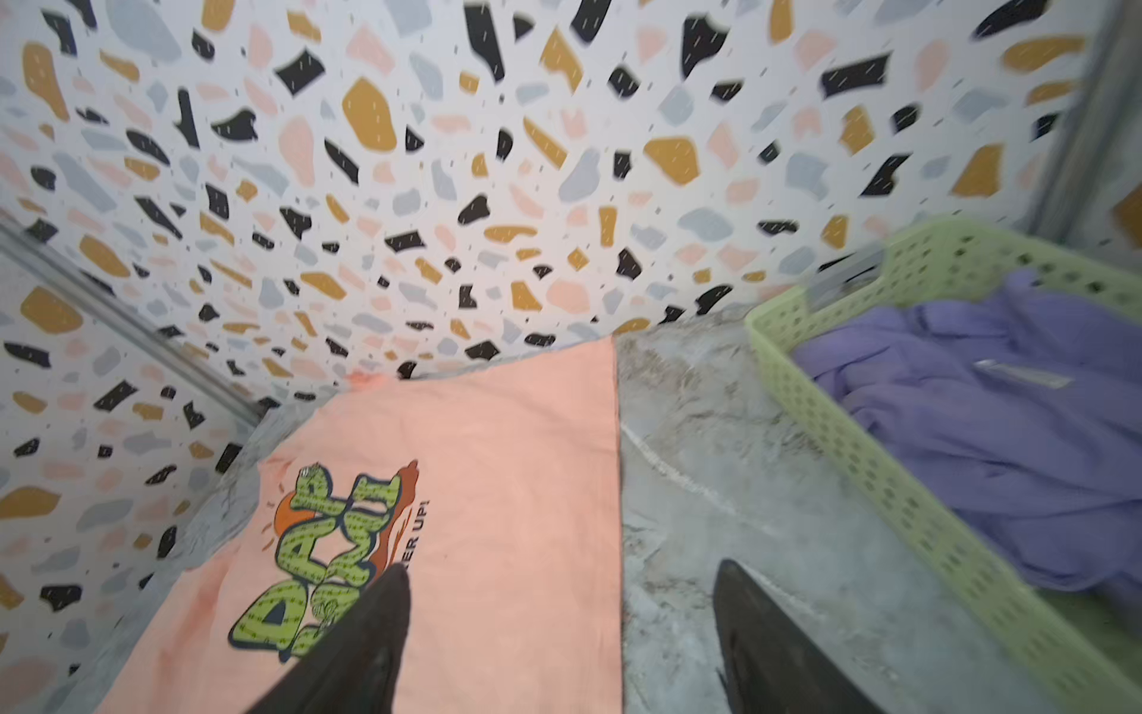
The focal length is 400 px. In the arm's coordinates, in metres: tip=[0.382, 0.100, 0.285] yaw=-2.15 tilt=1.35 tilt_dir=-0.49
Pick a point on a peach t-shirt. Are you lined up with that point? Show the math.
Peach t-shirt: at (458, 477)
Going straight down, the gripper lands: below the image
Offset right in the image ≈ -0.234 m
Offset up in the image ≈ 0.240 m
Image right, in the arm's axes = (cos(yaw), sin(yaw)) = (cos(-2.15), sin(-2.15)) = (-0.547, -0.837)
Image up, in the arm's axes = (-sin(yaw), cos(yaw)) = (0.837, -0.547)
Move = offset right × image right + offset up × image up = -0.234 × (-0.547, -0.837) + 0.240 × (0.837, -0.547) = (0.329, 0.065) m
Goal = tip + move = (0.382, 0.100) + (0.329, 0.065) = (0.711, 0.165) m
Length of the move = √(0.329² + 0.065²) = 0.335 m
Lined up (within 0.02 m)? 0.335 ≥ 0.02, so no
